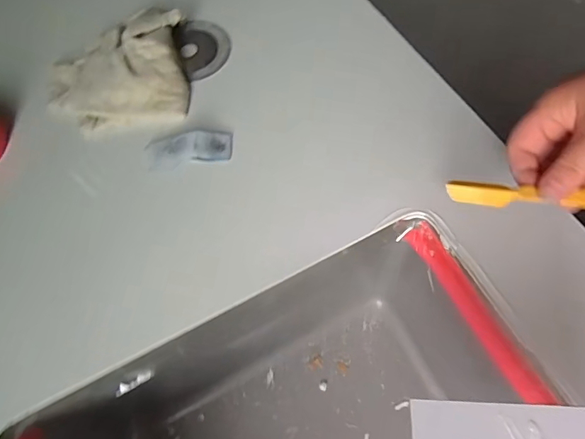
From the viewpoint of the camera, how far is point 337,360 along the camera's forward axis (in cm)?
51.8

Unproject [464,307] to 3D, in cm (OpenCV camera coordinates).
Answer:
(14.9, 7.6, 36.2)

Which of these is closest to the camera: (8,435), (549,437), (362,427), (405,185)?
(549,437)

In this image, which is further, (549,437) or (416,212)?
(416,212)

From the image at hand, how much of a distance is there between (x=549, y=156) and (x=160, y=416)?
1.583 ft

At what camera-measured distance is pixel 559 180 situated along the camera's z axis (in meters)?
0.291

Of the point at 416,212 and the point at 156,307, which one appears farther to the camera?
the point at 156,307

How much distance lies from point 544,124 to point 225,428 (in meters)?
0.452

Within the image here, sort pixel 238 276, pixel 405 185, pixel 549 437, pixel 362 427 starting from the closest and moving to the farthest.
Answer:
1. pixel 549 437
2. pixel 405 185
3. pixel 362 427
4. pixel 238 276

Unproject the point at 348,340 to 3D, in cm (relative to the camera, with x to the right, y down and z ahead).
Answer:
(7.0, 15.3, 52.7)

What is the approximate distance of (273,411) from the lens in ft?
1.637

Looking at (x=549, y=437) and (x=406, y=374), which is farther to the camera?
(x=406, y=374)

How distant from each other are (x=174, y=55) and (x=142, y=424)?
418mm

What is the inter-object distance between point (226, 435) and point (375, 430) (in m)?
0.173

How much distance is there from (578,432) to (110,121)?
1.451 feet

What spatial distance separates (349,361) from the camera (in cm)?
51.8

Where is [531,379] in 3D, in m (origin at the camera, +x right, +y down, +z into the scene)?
(0.186, 0.124, 0.325)

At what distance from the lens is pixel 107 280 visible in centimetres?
50.4

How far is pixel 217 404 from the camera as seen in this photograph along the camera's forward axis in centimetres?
50.4

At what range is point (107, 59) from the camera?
1.435 ft

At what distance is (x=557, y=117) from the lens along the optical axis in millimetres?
299

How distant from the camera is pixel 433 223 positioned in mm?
369
